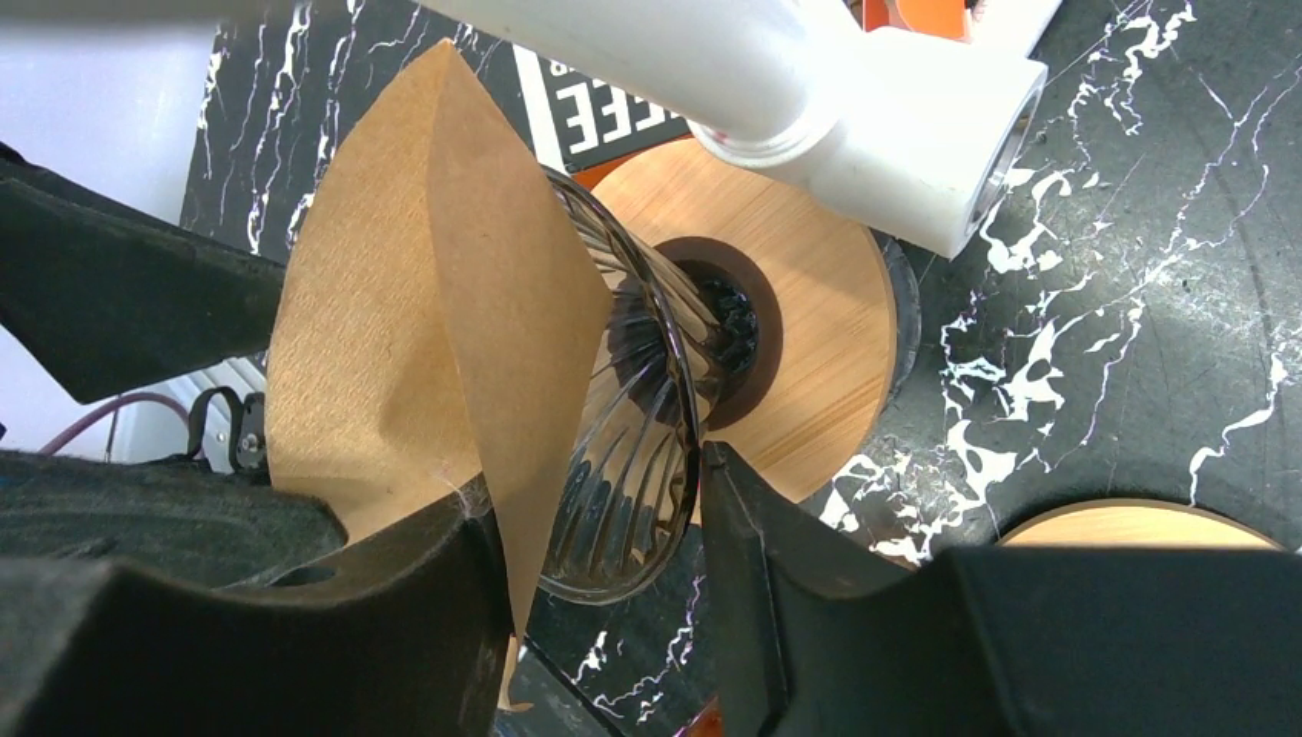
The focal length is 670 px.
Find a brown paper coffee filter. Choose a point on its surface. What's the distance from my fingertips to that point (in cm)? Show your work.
Where the fingertips would meet: at (616, 454), depth: about 14.9 cm
Brown paper coffee filter: at (446, 300), depth: about 9.5 cm
Ahead = object depth - fingertip depth = 9.5 - 14.9 = -5.4 cm
Right of the fingertips: about -2.2 cm
Down from the fingertips: about -2.8 cm
Distance = sqrt(ahead^2 + right^2 + down^2) = sqrt((-5.4)^2 + (-2.2)^2 + (-2.8)^2) = 6.5 cm
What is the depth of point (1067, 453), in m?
0.251
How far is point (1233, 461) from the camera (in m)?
0.226
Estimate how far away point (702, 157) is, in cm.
19.9
